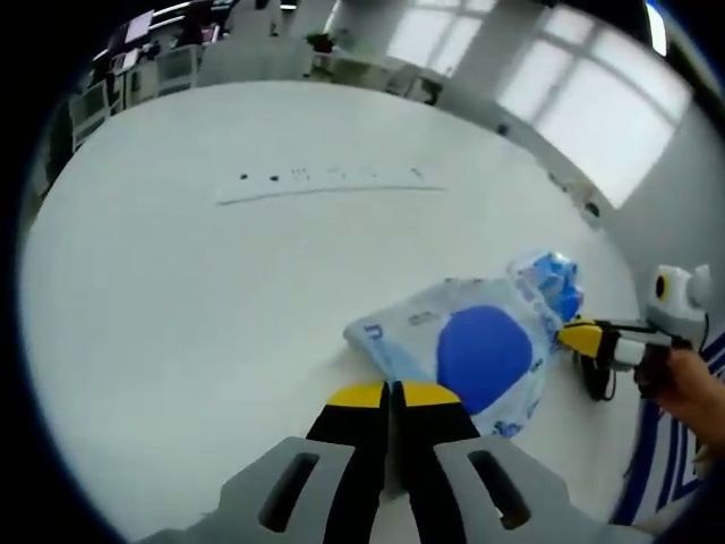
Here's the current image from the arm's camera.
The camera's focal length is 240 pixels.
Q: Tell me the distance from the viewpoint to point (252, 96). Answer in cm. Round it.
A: Approximately 35 cm
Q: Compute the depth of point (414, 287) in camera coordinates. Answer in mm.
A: Approximately 196 mm
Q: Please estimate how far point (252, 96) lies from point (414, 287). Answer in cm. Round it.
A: Approximately 53 cm
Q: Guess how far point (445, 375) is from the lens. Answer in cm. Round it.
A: Approximately 14 cm
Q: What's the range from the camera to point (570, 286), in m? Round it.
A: Approximately 0.28 m
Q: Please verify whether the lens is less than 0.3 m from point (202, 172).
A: Yep
